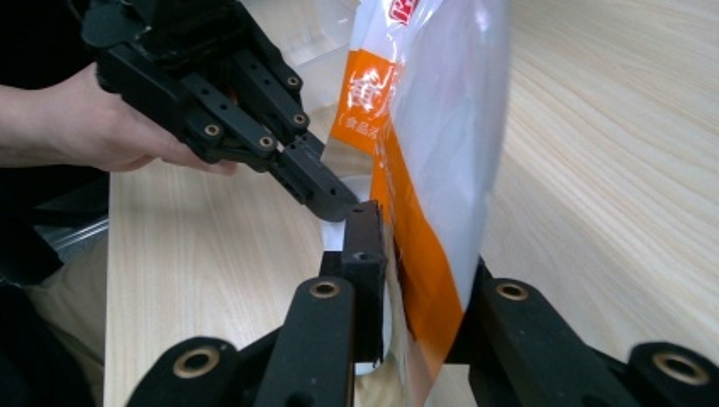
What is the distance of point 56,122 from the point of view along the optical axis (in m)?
0.21

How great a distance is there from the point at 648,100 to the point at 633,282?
151mm

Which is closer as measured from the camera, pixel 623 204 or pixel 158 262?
pixel 623 204

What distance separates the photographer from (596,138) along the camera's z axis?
0.822 feet

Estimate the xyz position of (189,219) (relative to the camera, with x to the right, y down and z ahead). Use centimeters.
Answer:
(-13.0, 1.2, 28.1)

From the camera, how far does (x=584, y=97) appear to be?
0.28 m

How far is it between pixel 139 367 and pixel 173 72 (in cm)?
16.9

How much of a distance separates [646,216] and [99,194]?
55.24 inches

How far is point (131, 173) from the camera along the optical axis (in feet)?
1.09

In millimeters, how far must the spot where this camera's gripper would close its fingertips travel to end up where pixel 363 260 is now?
38

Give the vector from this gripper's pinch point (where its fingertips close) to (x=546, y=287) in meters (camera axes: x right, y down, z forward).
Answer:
(0.091, 0.038, 0.083)

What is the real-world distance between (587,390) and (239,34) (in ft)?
0.64

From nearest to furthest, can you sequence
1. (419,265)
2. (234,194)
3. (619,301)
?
(419,265) → (619,301) → (234,194)

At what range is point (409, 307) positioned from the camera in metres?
0.08

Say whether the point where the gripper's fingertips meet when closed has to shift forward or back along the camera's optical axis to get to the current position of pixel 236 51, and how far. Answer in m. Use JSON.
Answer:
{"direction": "forward", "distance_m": 0.072}

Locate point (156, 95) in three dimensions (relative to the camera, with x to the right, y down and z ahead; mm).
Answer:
(-86, -46, 155)

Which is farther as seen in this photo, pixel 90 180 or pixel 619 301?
pixel 90 180

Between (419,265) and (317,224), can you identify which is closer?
(419,265)

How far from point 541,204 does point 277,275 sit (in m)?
0.17

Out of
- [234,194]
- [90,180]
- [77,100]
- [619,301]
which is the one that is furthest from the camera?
[90,180]

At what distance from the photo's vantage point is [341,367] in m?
0.05

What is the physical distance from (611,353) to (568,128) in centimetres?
15.6

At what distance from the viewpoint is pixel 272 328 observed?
21.3 cm

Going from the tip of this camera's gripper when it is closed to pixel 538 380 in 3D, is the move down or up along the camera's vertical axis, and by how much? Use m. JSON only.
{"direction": "down", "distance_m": 0.017}

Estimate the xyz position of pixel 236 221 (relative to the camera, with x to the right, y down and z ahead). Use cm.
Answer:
(-9.0, 1.3, 27.0)

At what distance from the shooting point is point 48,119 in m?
0.21

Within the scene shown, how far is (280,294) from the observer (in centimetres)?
22.6
